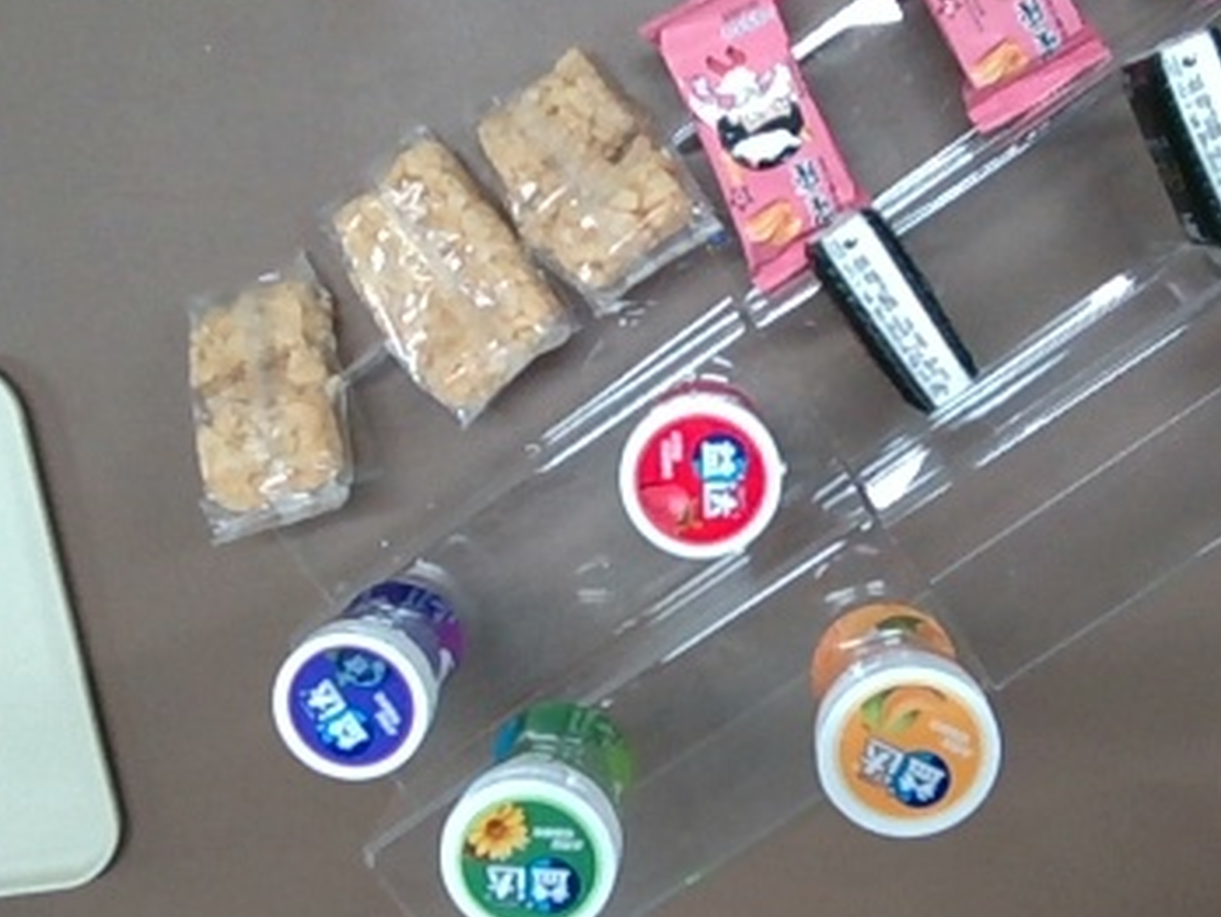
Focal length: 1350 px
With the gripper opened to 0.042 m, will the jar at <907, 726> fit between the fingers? no
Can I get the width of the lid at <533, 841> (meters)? Side to side, the width of the lid at <533, 841> is about 0.058 m.
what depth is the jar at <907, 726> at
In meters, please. From the look of it, the jar at <907, 726> is 0.402 m from the camera.
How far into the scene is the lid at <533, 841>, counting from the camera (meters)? The distance from the camera to the lid at <533, 841> is 0.417 m.
